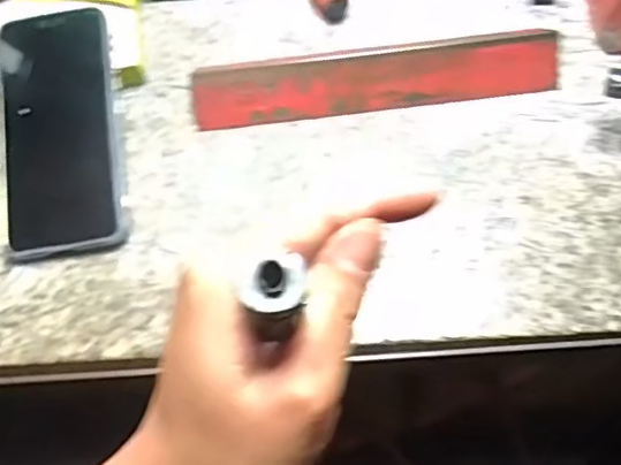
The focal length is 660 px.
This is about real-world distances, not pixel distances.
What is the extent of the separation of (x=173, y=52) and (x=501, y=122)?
224mm

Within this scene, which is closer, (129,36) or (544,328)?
(544,328)

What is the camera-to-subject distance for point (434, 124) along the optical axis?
1.369ft

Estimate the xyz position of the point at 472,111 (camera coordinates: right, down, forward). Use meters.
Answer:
(0.102, -0.077, 0.417)

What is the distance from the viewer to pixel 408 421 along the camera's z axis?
37.88 inches

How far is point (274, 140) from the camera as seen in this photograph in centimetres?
41.8

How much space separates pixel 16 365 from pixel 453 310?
9.64 inches

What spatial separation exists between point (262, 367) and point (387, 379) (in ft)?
2.643

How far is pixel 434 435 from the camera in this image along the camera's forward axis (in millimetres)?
955

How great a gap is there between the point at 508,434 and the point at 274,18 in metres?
0.713

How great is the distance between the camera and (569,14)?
0.446m

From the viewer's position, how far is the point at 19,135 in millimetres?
469

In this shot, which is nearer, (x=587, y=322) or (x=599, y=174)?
(x=587, y=322)

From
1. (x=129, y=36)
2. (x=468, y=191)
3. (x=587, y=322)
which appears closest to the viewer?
(x=587, y=322)

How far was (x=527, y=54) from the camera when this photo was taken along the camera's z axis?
0.411 metres

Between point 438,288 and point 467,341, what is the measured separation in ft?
0.108

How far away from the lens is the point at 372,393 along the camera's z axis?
3.161 ft

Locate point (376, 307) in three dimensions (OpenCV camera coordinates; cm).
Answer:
(3.6, 4.2, 36.8)

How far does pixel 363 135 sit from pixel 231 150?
0.276 feet

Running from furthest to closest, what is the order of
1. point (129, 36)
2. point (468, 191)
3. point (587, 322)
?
point (129, 36), point (468, 191), point (587, 322)

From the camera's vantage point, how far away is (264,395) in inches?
7.24

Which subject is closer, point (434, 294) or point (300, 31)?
point (434, 294)

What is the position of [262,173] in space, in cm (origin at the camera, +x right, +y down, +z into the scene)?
(-3.0, -3.7, 41.1)
